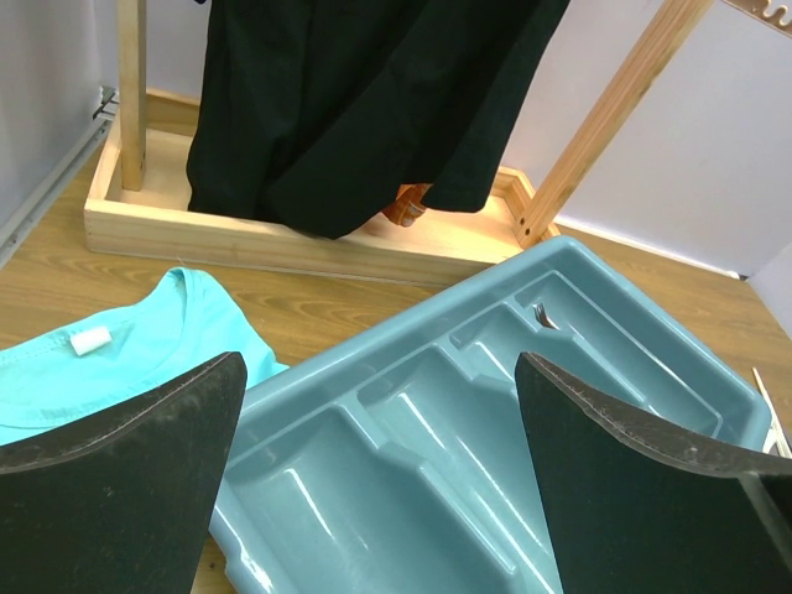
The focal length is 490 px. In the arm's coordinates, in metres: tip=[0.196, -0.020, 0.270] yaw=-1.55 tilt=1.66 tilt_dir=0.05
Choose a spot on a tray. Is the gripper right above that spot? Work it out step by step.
Tray: at (380, 470)
Spot straight below the gripper: (277, 553)
Error right in the image ~ 0.069 m
Error up in the image ~ 0.077 m
Image right, in the arm's axes = (cos(yaw), sin(yaw)) = (cos(-1.55), sin(-1.55)) = (0.021, -1.000)
Image up, in the arm's axes = (-sin(yaw), cos(yaw)) = (1.000, 0.021)
Move = error right * image right + error up * image up = 0.069 * (0.021, -1.000) + 0.077 * (1.000, 0.021) = (0.078, -0.067) m
Target = tip + move = (0.196, -0.020) + (0.078, -0.067) = (0.274, -0.087) m
Distance to move = sqrt(0.078**2 + (-0.067)**2) = 0.103 m
Lined up (within 0.02 m)? 0.103 >= 0.02, so no
